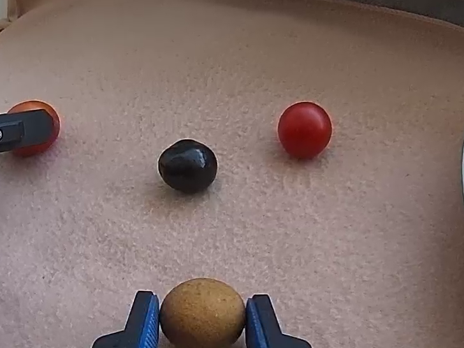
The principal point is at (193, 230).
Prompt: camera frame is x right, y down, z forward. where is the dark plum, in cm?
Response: -0.4, -1.9, 16.6

